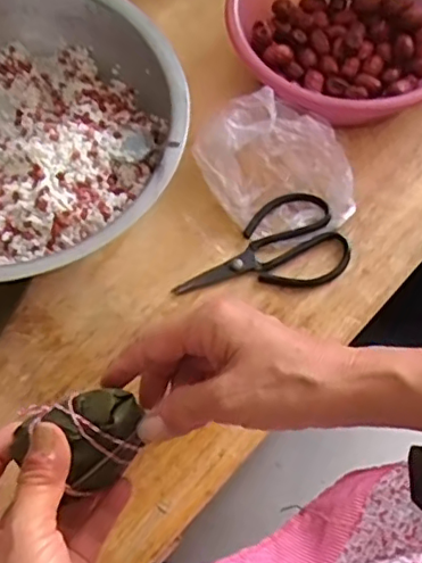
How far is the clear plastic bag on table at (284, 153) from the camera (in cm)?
58.8
